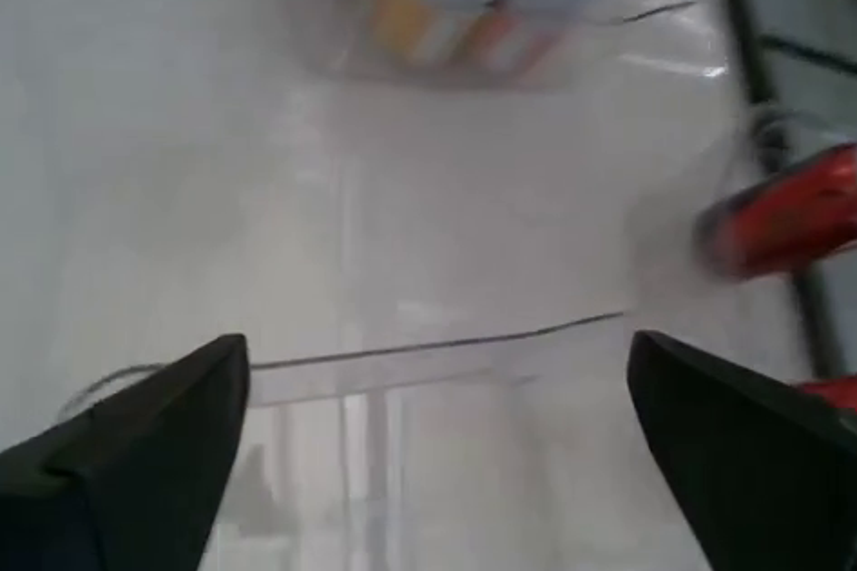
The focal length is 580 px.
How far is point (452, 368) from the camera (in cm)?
35.0
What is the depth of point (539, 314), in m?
0.38
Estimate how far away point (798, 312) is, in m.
0.47
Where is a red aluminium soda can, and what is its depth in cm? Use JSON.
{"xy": [848, 198], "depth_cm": 35.6}
